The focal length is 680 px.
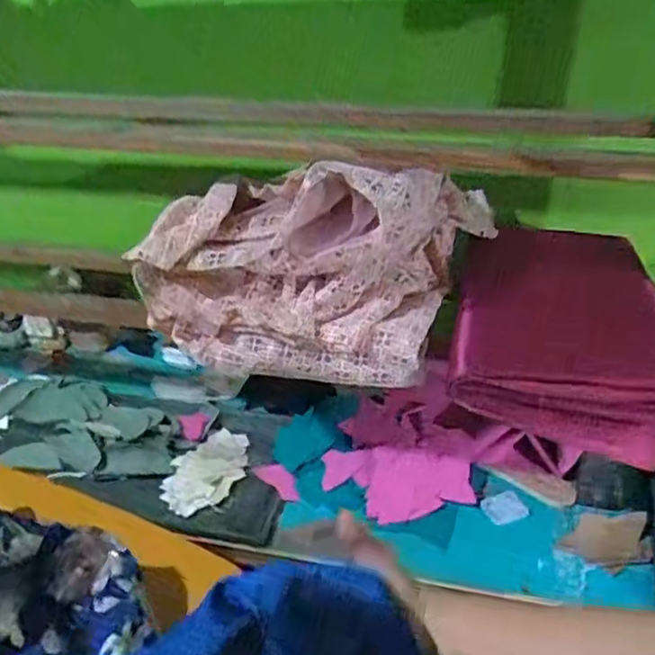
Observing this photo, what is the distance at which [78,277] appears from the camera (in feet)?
3.989

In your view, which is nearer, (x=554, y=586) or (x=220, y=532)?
(x=554, y=586)

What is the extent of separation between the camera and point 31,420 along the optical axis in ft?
3.356

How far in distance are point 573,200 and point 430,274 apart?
0.191m

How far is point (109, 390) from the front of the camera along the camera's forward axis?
43.37 inches

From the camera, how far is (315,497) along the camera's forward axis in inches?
36.02

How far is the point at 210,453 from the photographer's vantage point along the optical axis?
37.76 inches

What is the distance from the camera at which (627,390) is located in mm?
643

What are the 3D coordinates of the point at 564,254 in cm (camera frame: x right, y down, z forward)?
(30.2, -9.3, 86.1)

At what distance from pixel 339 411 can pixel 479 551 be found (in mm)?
292

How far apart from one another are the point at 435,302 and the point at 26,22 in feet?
2.588

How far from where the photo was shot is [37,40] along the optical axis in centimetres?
107.7

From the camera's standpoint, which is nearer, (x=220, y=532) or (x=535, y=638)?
(x=535, y=638)

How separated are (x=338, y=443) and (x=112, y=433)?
32.8 cm

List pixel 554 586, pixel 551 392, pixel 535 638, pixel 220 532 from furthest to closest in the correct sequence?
pixel 220 532 > pixel 554 586 > pixel 551 392 > pixel 535 638

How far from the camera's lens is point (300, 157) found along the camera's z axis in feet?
2.607

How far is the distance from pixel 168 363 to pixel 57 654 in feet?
1.995

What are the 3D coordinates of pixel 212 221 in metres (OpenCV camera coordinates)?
(-0.122, -0.113, 0.721)

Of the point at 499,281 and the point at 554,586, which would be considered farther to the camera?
the point at 499,281

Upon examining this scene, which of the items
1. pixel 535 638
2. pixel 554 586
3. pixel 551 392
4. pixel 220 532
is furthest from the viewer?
pixel 220 532

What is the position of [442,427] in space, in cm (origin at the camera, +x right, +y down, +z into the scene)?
(16.4, 14.4, 96.8)

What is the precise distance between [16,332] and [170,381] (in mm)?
329

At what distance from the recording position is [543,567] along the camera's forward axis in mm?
824
